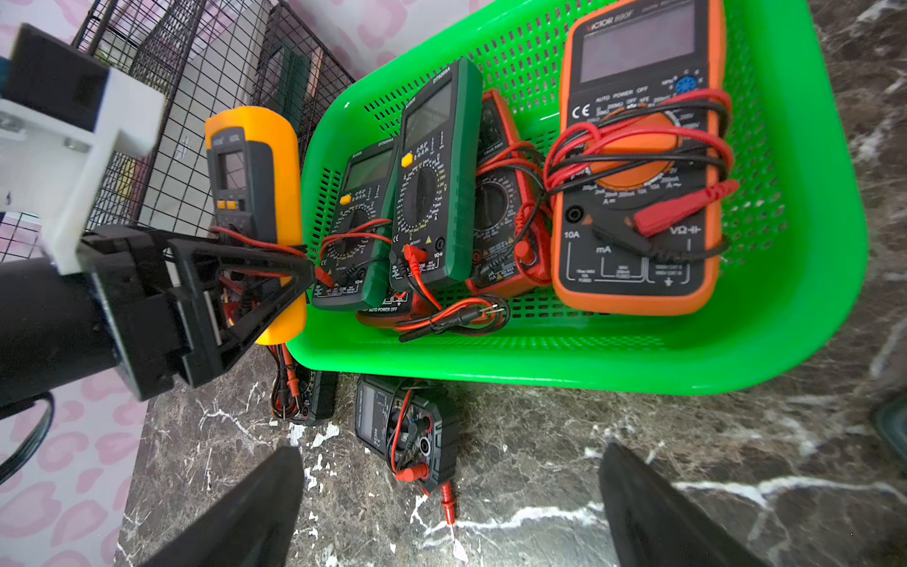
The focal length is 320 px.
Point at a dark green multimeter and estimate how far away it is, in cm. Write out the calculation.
Position in the image: (439, 131)
Opposite edges: (428, 286), (442, 71)
Size in pixels = sqrt((442 - 428)^2 + (286 - 71)^2) = 215 px
Actual size ≈ 16.6 cm
Depth = focal length * actual size / size in pixels = 320 * 16.6 / 215 = 24.7 cm
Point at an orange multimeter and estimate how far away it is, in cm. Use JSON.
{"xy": [644, 52], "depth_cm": 17.7}
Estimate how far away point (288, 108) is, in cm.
37.5
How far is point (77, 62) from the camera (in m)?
0.133
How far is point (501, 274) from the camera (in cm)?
24.6
